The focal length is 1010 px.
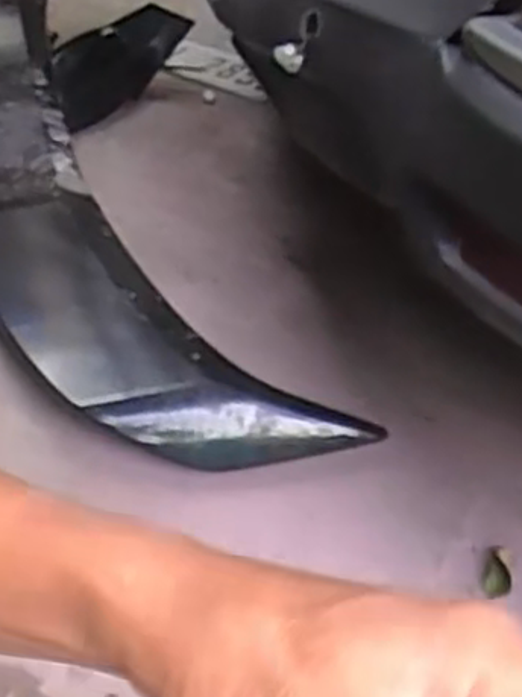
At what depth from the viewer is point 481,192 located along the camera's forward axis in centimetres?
60.2

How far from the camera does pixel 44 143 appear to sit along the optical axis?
1334 millimetres

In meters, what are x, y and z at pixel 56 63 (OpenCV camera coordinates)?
(-0.326, -0.456, 1.555)

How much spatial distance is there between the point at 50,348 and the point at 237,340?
0.217 metres

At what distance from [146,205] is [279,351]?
0.315 metres

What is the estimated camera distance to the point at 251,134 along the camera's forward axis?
1578mm

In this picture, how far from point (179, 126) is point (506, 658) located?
1361 millimetres

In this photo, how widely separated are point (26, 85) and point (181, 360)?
24.39 inches

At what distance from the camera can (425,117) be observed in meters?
0.657

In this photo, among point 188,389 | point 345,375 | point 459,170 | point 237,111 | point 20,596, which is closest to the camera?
point 20,596

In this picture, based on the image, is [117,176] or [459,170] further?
[117,176]

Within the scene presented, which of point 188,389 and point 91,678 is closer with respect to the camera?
point 91,678

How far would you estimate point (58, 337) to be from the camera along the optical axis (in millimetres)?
1088

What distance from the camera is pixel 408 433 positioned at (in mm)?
1054

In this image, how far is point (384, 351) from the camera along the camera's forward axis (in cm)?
113.4

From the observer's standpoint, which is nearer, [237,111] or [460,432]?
[460,432]

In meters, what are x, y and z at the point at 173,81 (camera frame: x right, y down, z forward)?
(-0.151, -0.463, 1.700)

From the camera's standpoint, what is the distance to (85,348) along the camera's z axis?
1.076 meters

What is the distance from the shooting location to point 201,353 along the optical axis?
40.74 inches

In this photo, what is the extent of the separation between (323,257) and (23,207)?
1.252 feet

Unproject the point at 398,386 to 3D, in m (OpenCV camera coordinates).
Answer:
(0.147, 0.038, 1.104)

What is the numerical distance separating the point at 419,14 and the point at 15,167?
0.751 metres

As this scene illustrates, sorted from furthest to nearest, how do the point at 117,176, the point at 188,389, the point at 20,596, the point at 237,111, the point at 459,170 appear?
the point at 237,111 → the point at 117,176 → the point at 188,389 → the point at 459,170 → the point at 20,596
